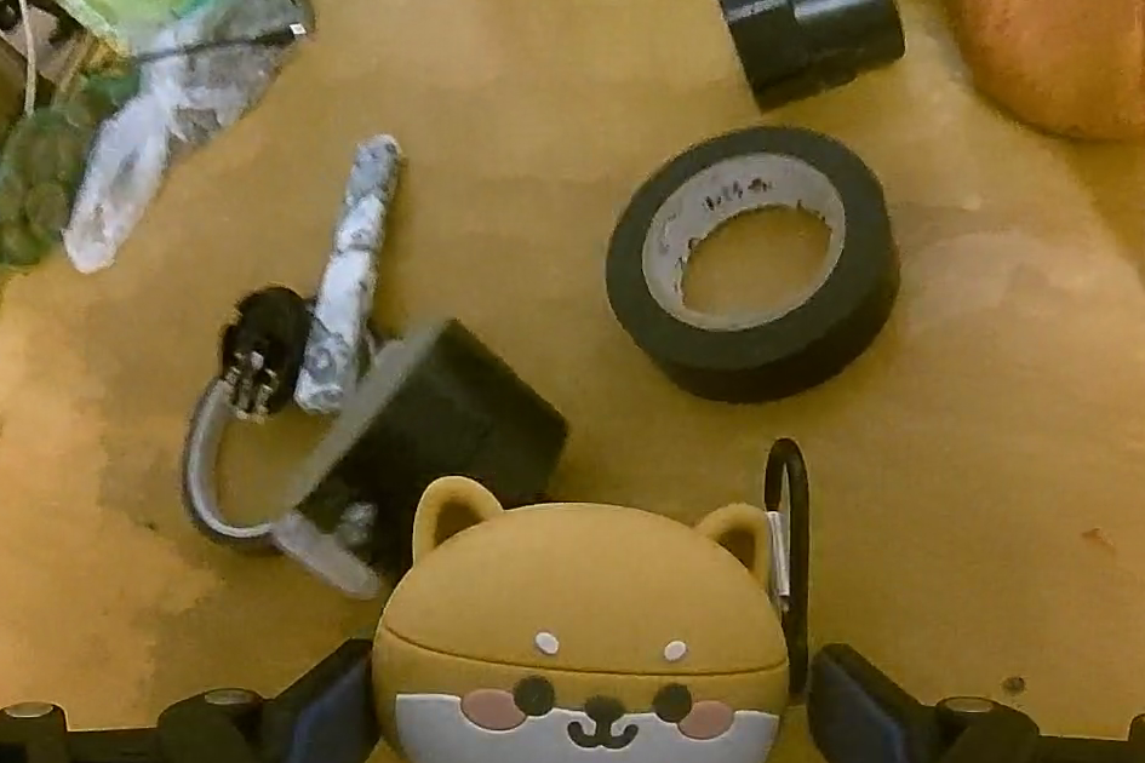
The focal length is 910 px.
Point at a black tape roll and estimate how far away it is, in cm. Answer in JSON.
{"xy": [790, 351], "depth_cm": 19.9}
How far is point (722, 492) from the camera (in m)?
0.212
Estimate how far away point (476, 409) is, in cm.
19.3
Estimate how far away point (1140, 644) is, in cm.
15.7
